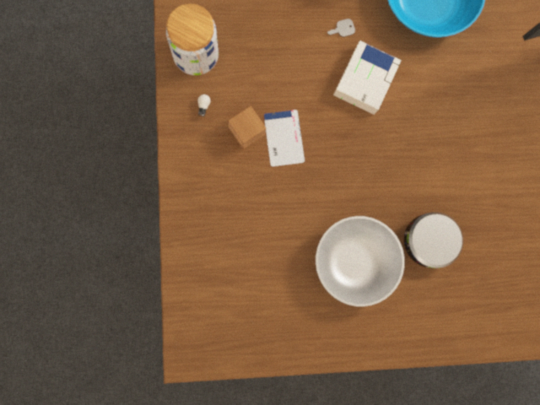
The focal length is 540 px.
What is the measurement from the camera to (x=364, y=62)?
84.8cm

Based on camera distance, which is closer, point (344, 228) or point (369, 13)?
point (344, 228)

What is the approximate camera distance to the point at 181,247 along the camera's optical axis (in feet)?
2.716

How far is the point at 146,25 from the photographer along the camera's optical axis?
1519mm

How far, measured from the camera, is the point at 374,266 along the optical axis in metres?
0.837

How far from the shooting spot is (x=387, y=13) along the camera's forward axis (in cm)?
89.1

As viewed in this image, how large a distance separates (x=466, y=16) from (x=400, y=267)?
42.4cm

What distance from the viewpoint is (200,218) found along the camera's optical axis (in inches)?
32.85

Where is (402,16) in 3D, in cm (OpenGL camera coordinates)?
(21.7, 30.4, -87.8)

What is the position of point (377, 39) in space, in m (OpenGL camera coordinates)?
(0.177, 0.269, -0.885)

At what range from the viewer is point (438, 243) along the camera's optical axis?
816mm

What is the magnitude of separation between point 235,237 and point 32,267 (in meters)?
0.835

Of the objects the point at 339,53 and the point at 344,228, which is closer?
the point at 344,228

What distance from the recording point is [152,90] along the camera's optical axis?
149.9 cm

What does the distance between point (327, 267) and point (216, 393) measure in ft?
2.466

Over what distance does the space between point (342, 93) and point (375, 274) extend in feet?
0.944

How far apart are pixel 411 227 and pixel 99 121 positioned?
987 millimetres

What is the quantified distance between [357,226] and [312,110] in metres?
0.199

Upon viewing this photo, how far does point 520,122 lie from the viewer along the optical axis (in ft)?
2.896

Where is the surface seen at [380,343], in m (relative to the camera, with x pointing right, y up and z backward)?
(0.170, -0.218, -0.829)
